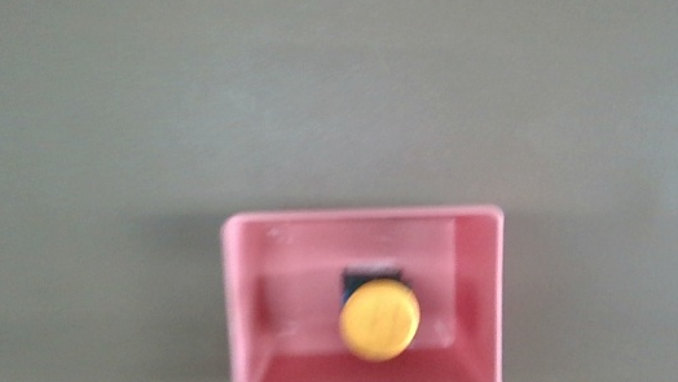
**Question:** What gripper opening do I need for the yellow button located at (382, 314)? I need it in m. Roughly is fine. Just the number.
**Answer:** 0.04

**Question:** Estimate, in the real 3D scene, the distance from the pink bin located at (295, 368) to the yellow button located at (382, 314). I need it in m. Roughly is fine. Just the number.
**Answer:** 0.09

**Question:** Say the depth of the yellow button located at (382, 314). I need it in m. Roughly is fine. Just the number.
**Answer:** 0.26

